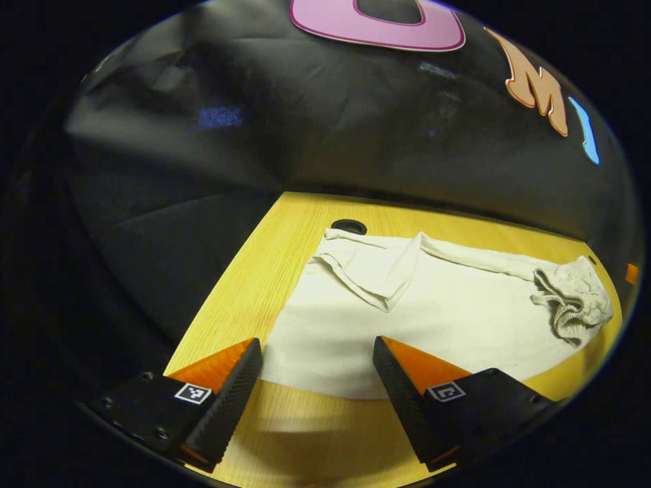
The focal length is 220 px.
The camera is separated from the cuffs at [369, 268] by 23.4 centimetres.
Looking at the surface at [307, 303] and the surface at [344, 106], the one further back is the surface at [344, 106].
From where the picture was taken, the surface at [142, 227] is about 31.0 centimetres away.
